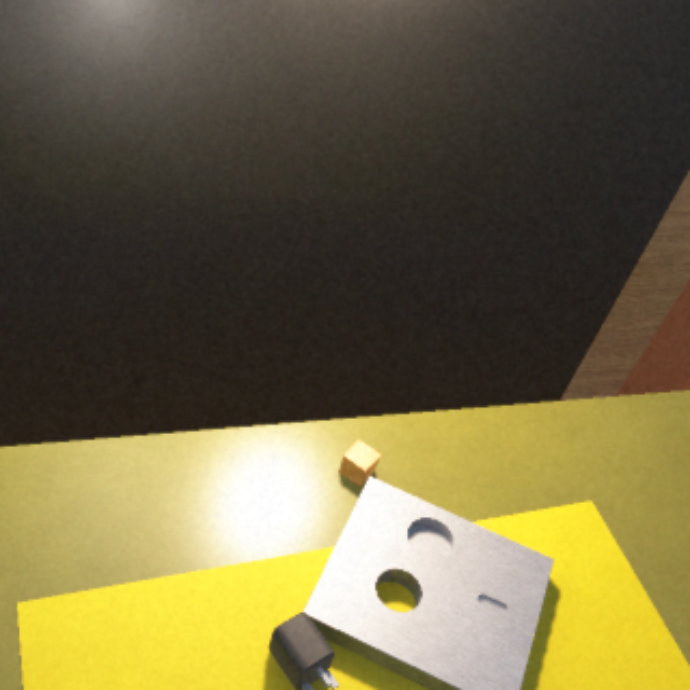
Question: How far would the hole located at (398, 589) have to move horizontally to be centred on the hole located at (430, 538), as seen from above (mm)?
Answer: 71 millimetres

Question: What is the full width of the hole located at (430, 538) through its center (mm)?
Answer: 48 millimetres

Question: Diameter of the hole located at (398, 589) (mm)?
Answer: 46 millimetres

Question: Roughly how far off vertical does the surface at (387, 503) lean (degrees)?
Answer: 90°

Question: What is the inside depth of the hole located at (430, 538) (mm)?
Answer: 13 millimetres

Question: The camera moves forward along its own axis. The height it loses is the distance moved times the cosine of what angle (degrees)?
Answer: 46°

